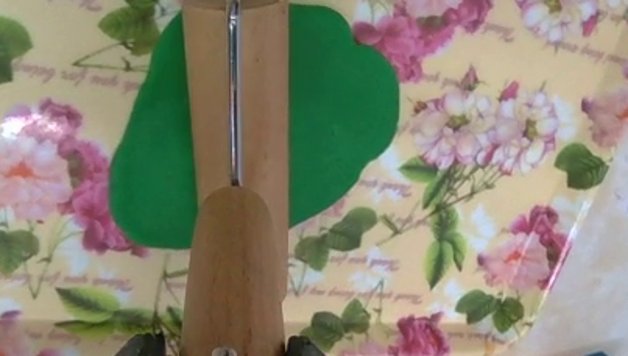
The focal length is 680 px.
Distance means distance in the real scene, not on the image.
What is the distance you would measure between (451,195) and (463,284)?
5.1 centimetres

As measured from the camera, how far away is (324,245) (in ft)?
0.915

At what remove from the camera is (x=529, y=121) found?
29.5 cm

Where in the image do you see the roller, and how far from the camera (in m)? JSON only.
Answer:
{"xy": [236, 270], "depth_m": 0.154}

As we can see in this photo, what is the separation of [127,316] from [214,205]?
99mm

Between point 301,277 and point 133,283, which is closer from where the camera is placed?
point 133,283

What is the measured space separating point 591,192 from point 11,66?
0.826ft

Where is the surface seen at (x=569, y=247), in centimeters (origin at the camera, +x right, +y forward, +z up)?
(11.9, 32.7, -3.3)

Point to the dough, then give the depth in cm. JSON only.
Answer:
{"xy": [345, 113], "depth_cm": 25.2}

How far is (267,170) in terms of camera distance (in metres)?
0.203

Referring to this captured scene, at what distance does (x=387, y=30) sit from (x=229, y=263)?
0.127 metres

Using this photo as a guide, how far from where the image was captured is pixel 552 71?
290mm

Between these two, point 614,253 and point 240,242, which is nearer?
point 240,242

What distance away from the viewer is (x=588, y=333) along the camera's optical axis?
1.241 feet

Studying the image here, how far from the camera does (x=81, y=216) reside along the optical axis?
0.231 m

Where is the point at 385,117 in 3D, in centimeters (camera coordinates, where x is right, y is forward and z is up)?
(2.6, 26.3, 2.2)

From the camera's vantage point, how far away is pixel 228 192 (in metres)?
0.186

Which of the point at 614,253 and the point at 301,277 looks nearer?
the point at 301,277

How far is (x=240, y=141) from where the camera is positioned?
19.9cm
